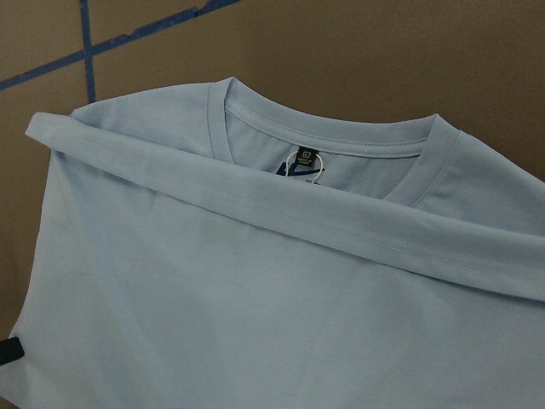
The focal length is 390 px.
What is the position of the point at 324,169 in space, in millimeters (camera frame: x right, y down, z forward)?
(38, -25, 294)

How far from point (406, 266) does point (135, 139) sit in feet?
0.83

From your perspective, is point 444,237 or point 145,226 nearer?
point 444,237

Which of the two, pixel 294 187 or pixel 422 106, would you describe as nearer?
pixel 422 106

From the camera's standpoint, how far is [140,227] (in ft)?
1.15

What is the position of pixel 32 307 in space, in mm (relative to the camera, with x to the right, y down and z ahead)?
(-241, 104, 393)

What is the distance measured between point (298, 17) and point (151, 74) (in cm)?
14.1

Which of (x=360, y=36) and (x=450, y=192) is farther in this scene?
(x=360, y=36)

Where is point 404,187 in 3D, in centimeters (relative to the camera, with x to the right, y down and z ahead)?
(9.1, -1.1, 27.3)

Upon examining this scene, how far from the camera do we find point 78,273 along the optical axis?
1.222 feet

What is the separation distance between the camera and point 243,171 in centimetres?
31.4

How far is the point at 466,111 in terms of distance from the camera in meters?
0.26

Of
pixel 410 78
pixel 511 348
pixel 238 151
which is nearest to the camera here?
pixel 511 348

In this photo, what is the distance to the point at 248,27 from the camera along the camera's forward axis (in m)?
0.32

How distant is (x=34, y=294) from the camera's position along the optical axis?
15.45 inches

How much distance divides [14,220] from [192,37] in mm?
266

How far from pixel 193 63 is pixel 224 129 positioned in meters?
0.07

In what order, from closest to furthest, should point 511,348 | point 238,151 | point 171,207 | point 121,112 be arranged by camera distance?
1. point 511,348
2. point 238,151
3. point 171,207
4. point 121,112

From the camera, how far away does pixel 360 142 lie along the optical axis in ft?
0.93

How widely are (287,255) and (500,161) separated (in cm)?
15.8

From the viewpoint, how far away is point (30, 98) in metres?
0.41

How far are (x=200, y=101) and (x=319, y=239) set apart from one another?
0.501ft

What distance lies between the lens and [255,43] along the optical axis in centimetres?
31.8
